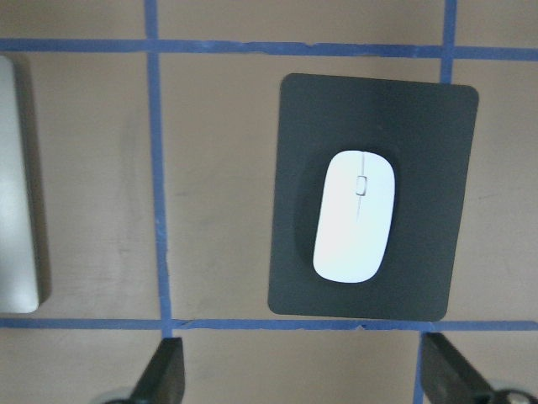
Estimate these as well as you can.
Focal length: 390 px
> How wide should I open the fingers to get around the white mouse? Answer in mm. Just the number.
59
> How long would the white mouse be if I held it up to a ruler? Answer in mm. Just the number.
112
